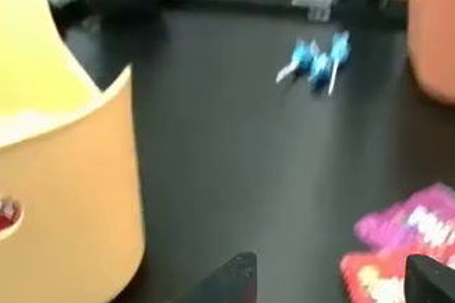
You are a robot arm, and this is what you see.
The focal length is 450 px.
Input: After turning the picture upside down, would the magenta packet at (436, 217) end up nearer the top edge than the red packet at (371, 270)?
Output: No.
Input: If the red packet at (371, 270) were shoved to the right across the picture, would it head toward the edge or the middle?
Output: The edge.
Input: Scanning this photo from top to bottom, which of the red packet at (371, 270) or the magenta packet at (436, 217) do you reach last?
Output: The red packet.
